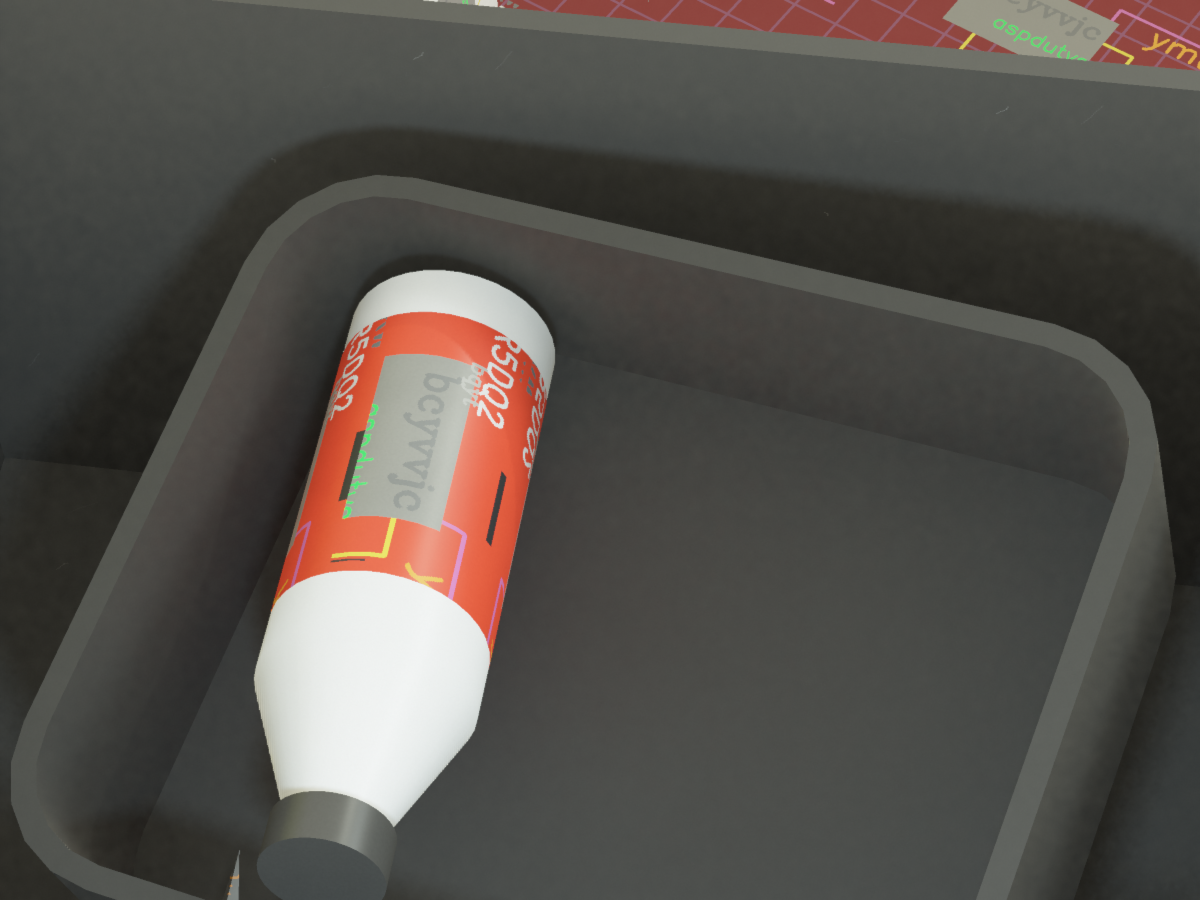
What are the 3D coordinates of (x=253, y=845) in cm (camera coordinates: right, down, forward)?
(-8.8, 10.0, 83.0)

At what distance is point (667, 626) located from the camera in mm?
834

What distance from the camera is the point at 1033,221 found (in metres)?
0.866

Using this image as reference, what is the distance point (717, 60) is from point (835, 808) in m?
0.192

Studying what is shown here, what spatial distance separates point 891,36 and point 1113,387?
5.401ft

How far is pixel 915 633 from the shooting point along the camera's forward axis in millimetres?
819

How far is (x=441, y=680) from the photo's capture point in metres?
0.762

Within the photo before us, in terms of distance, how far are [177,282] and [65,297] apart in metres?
0.037

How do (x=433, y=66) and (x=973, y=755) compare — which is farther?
(x=433, y=66)

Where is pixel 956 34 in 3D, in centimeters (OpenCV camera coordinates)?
(25.9, -30.1, 237.9)

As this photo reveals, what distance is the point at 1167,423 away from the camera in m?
0.927

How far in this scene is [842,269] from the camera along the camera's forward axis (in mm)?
894

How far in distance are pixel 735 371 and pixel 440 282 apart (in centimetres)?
8.0

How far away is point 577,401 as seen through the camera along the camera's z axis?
87.1 cm

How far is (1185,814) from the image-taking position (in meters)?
0.943

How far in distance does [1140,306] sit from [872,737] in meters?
0.157

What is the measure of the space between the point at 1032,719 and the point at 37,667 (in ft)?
1.082

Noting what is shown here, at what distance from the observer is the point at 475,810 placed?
32.34 inches

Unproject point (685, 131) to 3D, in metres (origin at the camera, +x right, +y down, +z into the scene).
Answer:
(0.022, -0.083, 0.859)
